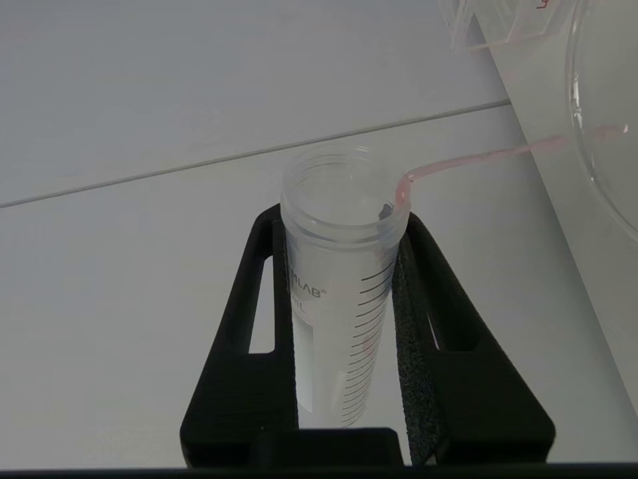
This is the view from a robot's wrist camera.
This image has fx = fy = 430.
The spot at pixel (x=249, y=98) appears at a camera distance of 46 centimeters.
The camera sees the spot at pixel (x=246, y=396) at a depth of 7 centimeters.
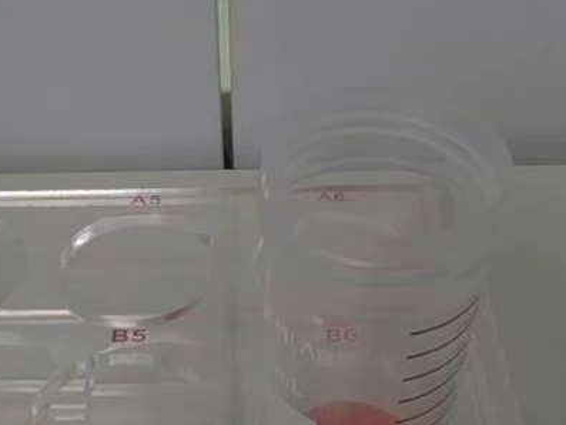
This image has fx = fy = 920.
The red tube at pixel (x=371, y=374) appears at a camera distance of 12 centimeters.
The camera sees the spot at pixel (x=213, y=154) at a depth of 32 centimeters.
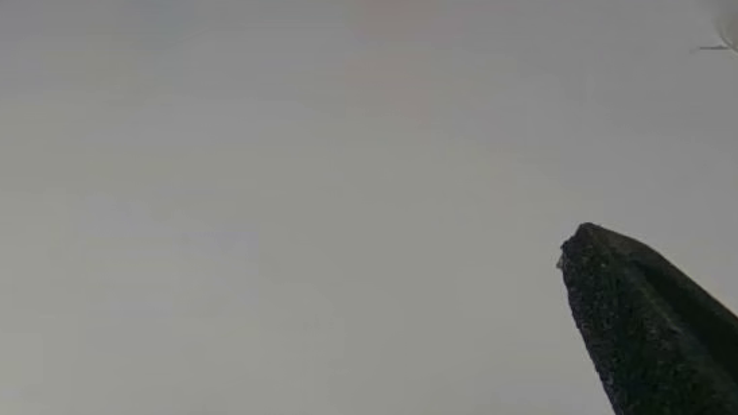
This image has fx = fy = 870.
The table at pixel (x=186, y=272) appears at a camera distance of 31 centimeters.
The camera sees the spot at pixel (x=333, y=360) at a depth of 29 centimeters.
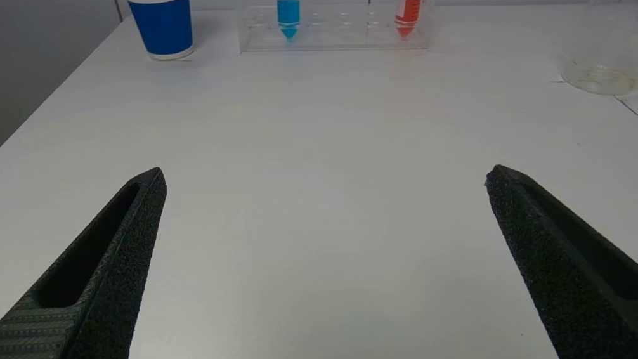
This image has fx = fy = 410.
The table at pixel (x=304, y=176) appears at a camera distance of 33 centimeters.
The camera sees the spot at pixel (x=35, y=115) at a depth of 40 centimeters.
